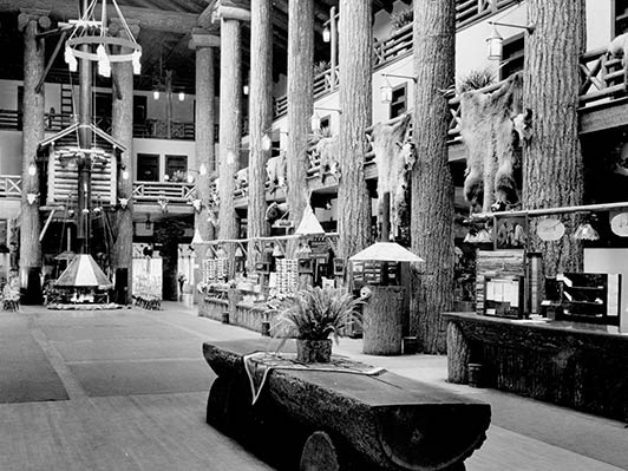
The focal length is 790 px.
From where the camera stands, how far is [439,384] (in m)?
10.2

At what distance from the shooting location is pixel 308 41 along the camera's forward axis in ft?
66.5

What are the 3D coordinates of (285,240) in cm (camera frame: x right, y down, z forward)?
(-69, 11, 1882)

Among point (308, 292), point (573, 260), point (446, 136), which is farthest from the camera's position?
point (446, 136)

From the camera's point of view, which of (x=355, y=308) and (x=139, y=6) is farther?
(x=139, y=6)

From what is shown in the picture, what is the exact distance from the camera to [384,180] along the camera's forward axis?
50.1 ft

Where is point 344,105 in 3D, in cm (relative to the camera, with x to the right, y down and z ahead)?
(64, -276, 1682)

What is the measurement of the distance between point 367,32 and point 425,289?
235 inches

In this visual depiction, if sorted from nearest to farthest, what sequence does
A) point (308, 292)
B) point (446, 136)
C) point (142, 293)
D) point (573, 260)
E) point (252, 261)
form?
point (308, 292) → point (573, 260) → point (446, 136) → point (252, 261) → point (142, 293)

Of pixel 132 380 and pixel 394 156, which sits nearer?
pixel 132 380

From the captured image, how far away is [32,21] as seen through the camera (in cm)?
2771

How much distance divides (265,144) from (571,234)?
12608mm

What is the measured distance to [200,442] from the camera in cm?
698

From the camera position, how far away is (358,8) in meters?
16.4

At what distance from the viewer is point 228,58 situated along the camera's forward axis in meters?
24.5

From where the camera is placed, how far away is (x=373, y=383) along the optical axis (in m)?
5.57

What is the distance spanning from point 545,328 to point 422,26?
7334mm

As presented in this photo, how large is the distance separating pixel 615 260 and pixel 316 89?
1395cm

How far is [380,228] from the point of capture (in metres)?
16.7

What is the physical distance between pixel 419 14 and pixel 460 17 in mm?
4013

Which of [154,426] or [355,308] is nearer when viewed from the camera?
[154,426]

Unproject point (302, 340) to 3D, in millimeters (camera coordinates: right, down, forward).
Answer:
(-92, 868, 6556)

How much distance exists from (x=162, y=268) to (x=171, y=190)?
3625 mm
